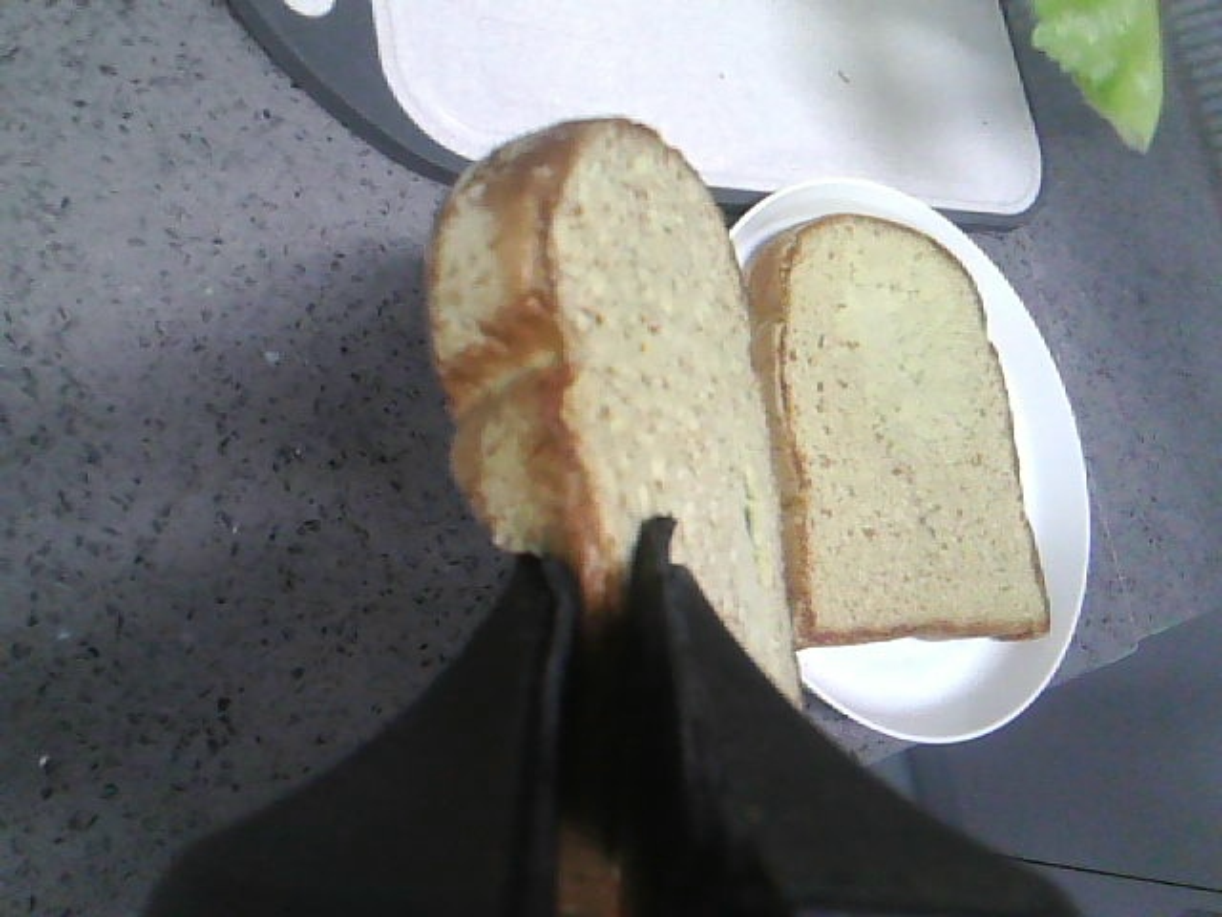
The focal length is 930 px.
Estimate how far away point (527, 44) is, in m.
0.285
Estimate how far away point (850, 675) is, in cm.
28.5
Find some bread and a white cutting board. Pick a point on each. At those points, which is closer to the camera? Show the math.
Bread: pixel (909, 543), depth ~ 29.2 cm
White cutting board: pixel (778, 94), depth ~ 34.1 cm
Comparison: 29.2 < 34.1
Answer: bread
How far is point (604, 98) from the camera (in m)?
0.296
